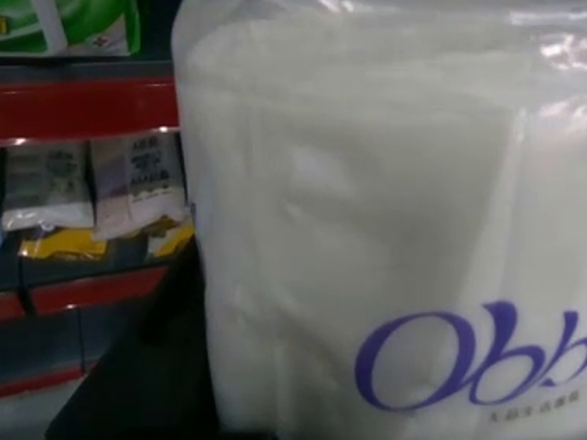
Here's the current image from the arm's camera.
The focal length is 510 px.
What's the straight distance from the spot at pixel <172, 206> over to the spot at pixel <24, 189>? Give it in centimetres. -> Roughly 17.9 cm.
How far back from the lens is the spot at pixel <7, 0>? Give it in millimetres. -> Roughly 256 mm.
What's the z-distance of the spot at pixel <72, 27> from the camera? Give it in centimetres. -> Roughly 28.6 cm.
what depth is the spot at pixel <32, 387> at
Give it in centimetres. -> Roughly 103.0 cm.
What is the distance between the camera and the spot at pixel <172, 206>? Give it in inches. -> Roughly 26.0 in.
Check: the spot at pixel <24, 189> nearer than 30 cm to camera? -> Nope.
